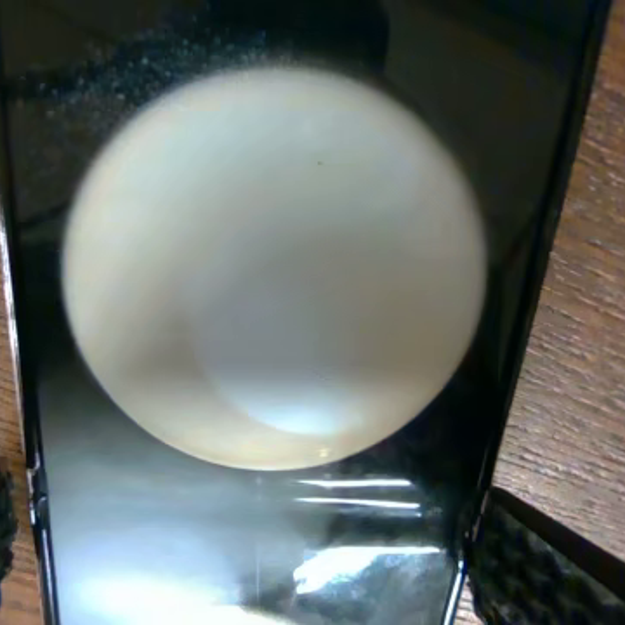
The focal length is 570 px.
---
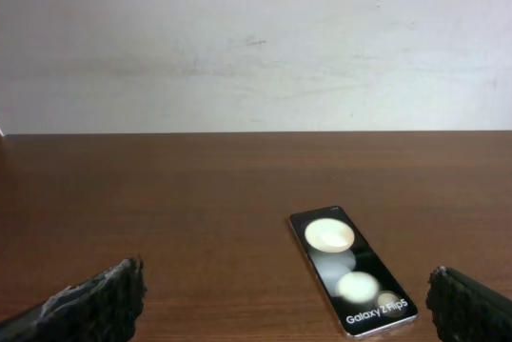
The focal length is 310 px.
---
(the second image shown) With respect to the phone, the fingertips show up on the left side of the frame.
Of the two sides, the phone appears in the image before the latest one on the left.
